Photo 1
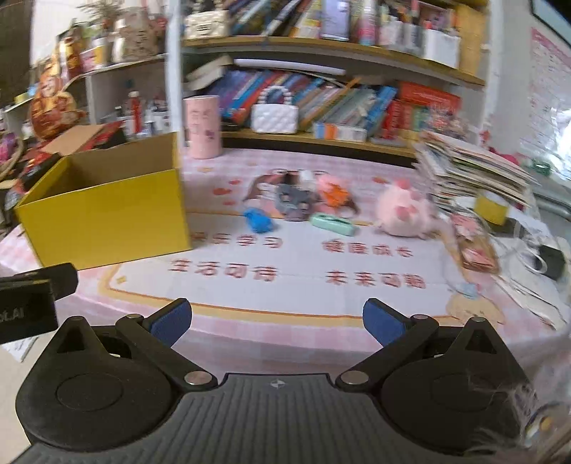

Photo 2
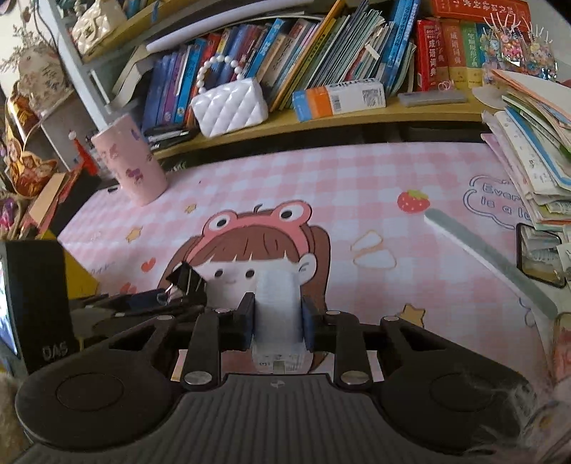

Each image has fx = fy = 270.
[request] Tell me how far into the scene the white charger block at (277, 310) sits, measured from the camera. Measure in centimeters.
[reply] Roughly 12.0 cm.
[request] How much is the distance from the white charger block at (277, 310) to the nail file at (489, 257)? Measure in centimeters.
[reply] Roughly 21.3 cm.
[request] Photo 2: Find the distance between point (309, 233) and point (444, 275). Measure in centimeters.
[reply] Roughly 14.9 cm.
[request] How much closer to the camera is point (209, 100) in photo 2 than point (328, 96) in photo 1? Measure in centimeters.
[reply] 30.1 cm.
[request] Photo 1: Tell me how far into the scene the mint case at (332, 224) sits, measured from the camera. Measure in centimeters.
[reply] Roughly 41.4 cm.
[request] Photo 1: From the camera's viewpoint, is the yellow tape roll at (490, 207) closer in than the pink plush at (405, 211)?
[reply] No.
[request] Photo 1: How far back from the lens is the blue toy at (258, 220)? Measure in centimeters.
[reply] Roughly 39.6 cm.
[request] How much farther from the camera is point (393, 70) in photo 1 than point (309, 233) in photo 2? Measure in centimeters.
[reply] 43.7 cm.
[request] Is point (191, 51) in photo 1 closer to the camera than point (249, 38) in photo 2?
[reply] No.
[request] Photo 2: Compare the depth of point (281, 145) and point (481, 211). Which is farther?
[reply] Point (281, 145).
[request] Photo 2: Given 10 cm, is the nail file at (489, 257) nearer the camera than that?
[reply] No.
